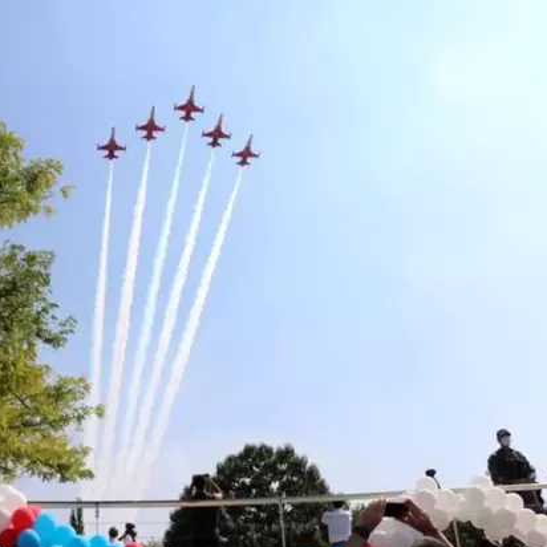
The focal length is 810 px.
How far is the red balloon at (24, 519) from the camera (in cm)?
821.1
